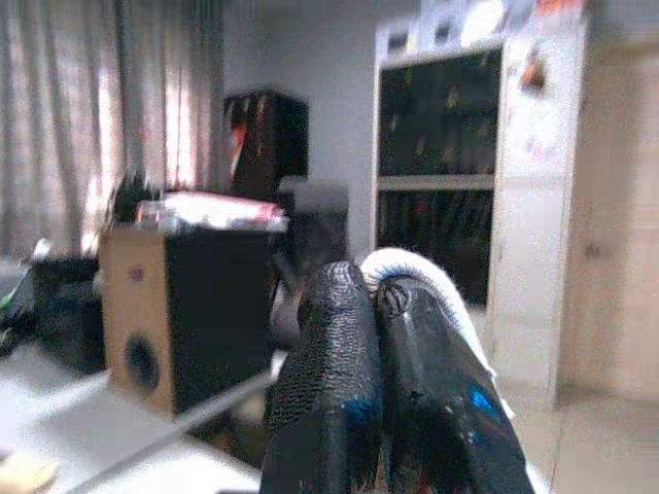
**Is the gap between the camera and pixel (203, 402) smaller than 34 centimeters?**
no

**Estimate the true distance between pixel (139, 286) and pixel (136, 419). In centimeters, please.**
24.9 centimeters

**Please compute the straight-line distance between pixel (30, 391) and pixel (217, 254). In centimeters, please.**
49.6 centimeters

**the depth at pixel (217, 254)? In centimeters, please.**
83.1 centimeters

